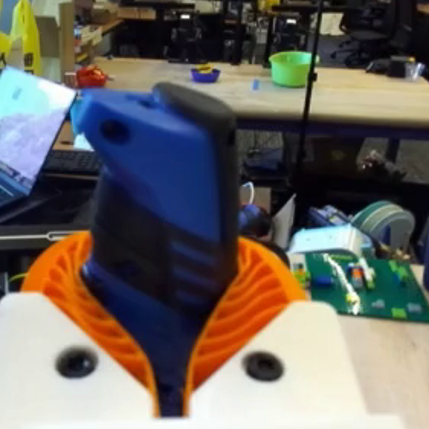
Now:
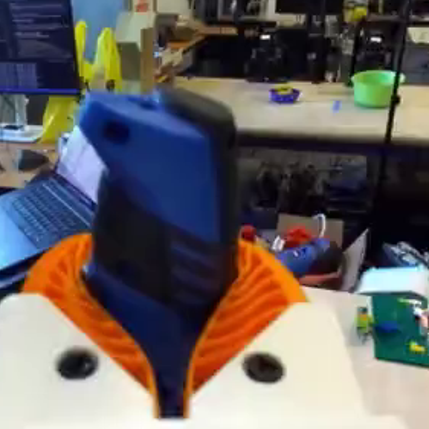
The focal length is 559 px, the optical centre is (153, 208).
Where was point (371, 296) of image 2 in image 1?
[304, 255]
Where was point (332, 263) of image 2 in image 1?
[262, 227]
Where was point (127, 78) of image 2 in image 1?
[46, 54]
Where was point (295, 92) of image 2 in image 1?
[215, 72]
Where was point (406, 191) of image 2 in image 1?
[322, 168]
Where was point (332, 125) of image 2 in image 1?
[252, 104]
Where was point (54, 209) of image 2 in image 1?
out of view
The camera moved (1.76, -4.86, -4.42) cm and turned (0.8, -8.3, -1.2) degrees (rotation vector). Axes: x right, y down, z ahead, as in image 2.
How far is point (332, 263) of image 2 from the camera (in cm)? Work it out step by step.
Match in image 1: (262, 227)
Lens distortion: small
Corrected for the turn = (262, 227) rotated by (-0.8, 8.3, 1.2) degrees = (349, 239)
Shift in y = 239 − 263 = -24 px
Pixels from centre = 239 − 208 = 31 px
Depth = (focal length × move down − pixels from centre × move ahead) / shift = (559 × (-4.86) − 31 × (-4.42)) / (-24) = (-2716.74 − (-137.02)) / (-24) = -2579.72 / (-24) = 107.5 cm
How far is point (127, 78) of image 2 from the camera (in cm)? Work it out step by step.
Match in image 1: (46, 54)
Lens distortion: small
Corrected for the turn = (46, 54) rotated by (-0.8, 8.3, 1.2) degrees = (132, 64)
Shift in y = 64 − 78 = -14 px
Pixels from centre = 64 − 208 = -144 px
Depth = (focal length × move down − pixels from centre × move ahead) / shift = (559 × (-4.86) − (-144) × (-4.42)) / (-14) = (-2716.74 − 636.48) / (-14) = -3353.22 / (-14) = 239.5 cm
